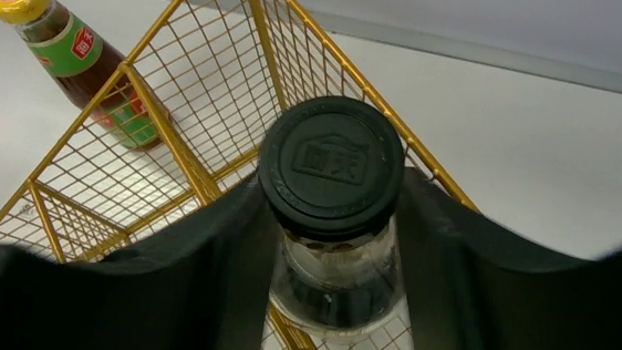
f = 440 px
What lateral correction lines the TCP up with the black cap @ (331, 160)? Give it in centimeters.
0.1 cm to the left
